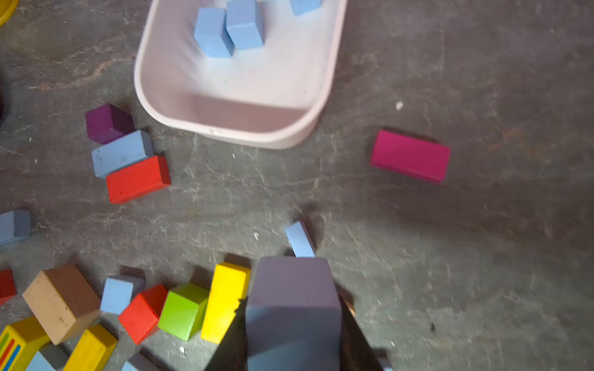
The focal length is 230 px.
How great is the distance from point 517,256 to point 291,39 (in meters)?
0.280

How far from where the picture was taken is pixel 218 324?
197 millimetres

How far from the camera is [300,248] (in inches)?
7.36

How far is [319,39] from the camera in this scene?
23.7 centimetres

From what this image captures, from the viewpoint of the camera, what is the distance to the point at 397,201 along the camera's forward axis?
211mm

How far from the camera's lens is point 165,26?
0.647 feet

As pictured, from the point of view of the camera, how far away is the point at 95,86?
263 millimetres

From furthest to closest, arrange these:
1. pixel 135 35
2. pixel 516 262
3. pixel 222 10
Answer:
pixel 135 35
pixel 222 10
pixel 516 262

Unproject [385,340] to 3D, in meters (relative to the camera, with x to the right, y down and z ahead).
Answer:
(0.075, 0.124, 0.198)

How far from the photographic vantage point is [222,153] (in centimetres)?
23.5

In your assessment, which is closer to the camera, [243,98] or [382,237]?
[382,237]

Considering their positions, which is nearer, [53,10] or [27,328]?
[27,328]

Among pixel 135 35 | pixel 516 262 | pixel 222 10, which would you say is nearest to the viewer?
pixel 516 262

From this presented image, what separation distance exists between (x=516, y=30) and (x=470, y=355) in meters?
0.276

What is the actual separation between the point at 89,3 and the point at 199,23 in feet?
0.648

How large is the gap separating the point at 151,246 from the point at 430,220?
10.74 inches

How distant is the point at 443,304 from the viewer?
7.76 inches

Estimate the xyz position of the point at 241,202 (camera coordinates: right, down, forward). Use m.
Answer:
(-0.056, 0.016, 0.226)

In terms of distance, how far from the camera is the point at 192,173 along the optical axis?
235mm

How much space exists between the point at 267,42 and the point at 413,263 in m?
0.251

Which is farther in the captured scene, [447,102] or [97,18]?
[97,18]

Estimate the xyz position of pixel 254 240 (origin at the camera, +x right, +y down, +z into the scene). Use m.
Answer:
(-0.042, 0.050, 0.220)

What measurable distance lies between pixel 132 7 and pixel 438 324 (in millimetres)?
462
